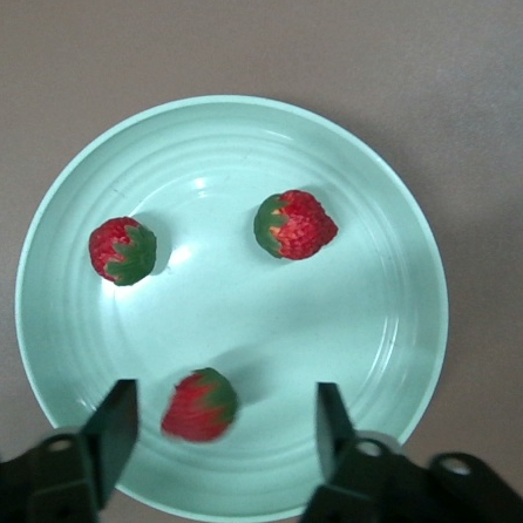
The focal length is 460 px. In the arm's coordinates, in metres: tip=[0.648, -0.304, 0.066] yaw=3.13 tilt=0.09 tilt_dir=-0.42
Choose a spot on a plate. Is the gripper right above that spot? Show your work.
Plate: at (409, 311)
Where the gripper would land: (244, 362)
Gap right in the image ≈ 0.078 m
Gap up in the image ≈ 0.029 m
Image right, in the arm's axes = (cos(yaw), sin(yaw)) = (cos(3.13), sin(3.13)) = (-1.000, 0.012)
Image up, in the arm's axes = (-sin(yaw), cos(yaw)) = (-0.012, -1.000)
Move = gap right × image right + gap up × image up = 0.078 × (-1.000, 0.012) + 0.029 × (-0.012, -1.000) = (-0.078, -0.028) m
Target = tip + move = (0.648, -0.304) + (-0.078, -0.028) = (0.570, -0.332) m
Distance to move = √((-0.078)² + (-0.028)²) = 0.083 m
Lined up (within 0.02 m)? 0.083 ≥ 0.02, so no
